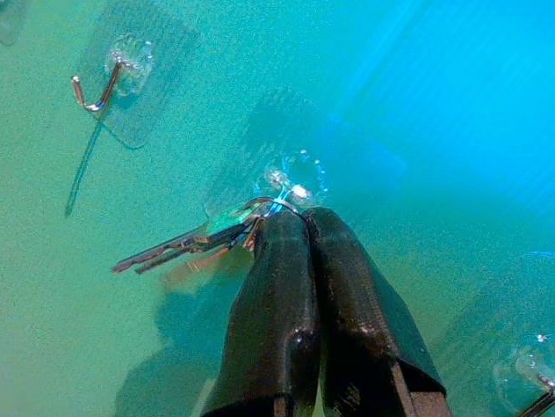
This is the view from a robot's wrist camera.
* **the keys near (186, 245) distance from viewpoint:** 5 inches
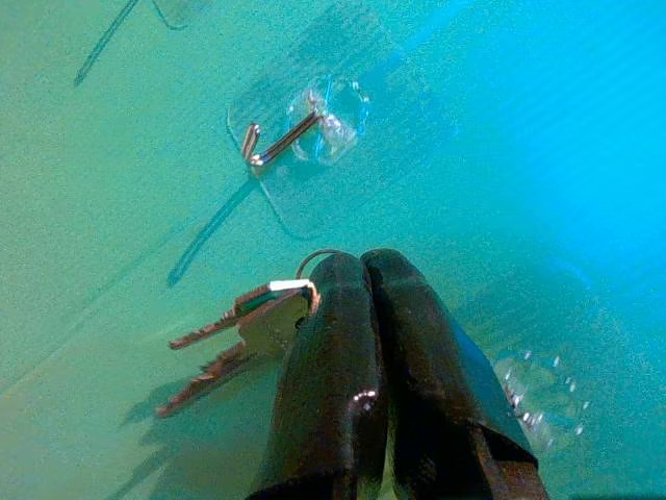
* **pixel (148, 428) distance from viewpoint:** 5 inches
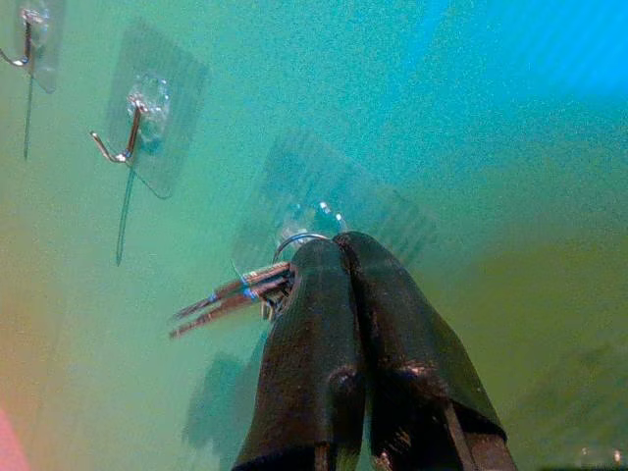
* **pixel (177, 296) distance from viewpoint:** 6 inches
